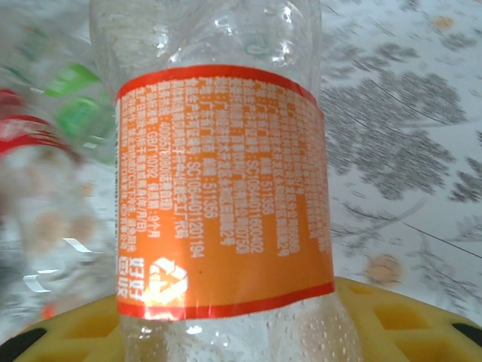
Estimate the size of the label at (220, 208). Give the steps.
Actual size ≈ 5.0 cm
Endpoints: (211, 66), (227, 316)
Apparent size = √((227 - 211)² + (316 - 66)²) = 251 px
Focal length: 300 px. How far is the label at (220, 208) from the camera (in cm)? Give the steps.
Depth = focal length · actual size / apparent size = 300 · 5.0 / 251 = 6.0 cm
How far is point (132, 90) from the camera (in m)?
0.065
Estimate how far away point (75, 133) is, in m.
0.233
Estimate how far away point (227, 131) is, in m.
0.061
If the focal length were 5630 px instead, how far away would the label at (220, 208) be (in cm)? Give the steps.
Depth = focal length · actual size / apparent size = 5630 · 5.0 / 251 = 112.2 cm
